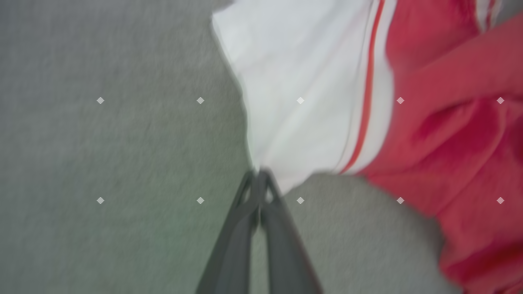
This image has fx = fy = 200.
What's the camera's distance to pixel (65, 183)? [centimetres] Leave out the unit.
11.4
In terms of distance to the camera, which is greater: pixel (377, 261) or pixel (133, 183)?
pixel (377, 261)
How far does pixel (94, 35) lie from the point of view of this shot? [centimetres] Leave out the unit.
12.1
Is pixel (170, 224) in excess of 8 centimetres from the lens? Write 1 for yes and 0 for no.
1
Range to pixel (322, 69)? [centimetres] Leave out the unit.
12.8
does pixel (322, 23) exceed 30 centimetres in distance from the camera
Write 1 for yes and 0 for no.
0
